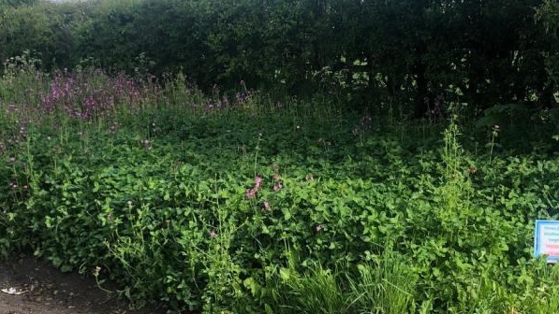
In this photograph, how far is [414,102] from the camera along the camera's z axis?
9.36 meters

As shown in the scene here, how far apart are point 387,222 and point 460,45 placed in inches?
167

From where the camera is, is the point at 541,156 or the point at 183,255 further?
the point at 541,156

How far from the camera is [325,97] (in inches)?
406

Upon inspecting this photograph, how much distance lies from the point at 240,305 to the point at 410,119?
4794 mm

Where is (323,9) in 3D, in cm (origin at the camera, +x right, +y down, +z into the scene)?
(56, -190, 1038)

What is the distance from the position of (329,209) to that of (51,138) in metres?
3.99

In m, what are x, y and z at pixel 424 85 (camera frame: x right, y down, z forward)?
(1.66, -0.82, 9.25)

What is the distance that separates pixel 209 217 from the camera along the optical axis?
544 cm

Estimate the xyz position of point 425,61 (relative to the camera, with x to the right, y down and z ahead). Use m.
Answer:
(1.61, -1.06, 8.91)

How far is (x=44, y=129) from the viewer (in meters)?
8.90

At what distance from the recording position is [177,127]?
912cm

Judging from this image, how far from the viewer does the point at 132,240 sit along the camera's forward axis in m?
5.59

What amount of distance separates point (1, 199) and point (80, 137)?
136cm

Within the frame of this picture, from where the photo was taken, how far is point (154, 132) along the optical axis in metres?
8.95

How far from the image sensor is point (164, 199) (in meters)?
5.74

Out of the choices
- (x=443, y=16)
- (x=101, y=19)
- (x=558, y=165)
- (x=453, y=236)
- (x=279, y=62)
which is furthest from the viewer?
(x=101, y=19)

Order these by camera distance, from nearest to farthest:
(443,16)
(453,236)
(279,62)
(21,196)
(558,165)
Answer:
(453,236) < (558,165) < (21,196) < (443,16) < (279,62)

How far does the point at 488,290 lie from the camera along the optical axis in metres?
4.57

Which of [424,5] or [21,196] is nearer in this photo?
[21,196]

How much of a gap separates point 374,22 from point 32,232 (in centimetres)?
469

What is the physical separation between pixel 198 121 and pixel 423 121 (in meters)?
2.57

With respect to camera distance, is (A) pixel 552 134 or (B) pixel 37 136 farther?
(B) pixel 37 136
